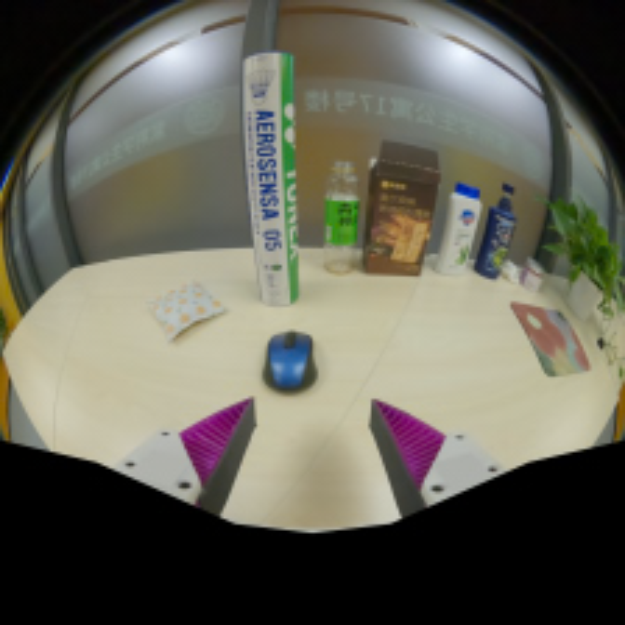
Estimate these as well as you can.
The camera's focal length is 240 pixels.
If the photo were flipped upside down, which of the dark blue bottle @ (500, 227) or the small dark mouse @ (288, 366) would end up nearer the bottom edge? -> The dark blue bottle
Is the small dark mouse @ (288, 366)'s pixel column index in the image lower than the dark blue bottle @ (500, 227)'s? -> Yes
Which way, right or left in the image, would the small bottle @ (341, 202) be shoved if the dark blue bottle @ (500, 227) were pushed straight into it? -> Left
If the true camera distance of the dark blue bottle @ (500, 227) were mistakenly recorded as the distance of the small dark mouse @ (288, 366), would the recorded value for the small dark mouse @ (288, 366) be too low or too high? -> Too high
